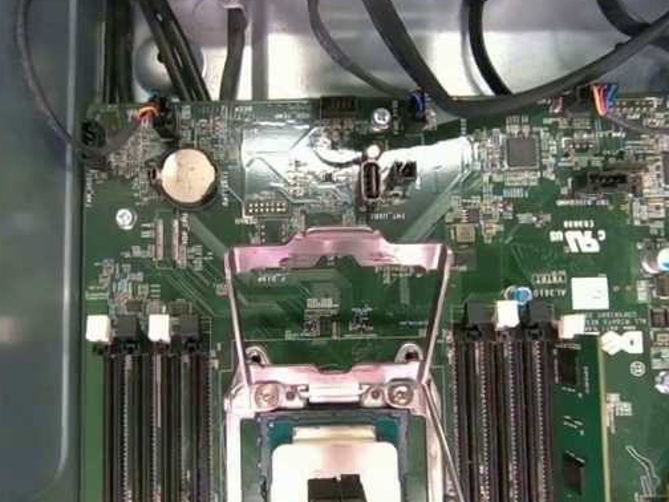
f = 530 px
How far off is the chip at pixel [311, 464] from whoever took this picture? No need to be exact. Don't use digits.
seventeen centimetres

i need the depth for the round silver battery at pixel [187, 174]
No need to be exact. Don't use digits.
nineteen centimetres

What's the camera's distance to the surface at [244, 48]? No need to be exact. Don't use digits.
twenty-two centimetres

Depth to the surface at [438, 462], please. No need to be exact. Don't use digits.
eighteen centimetres

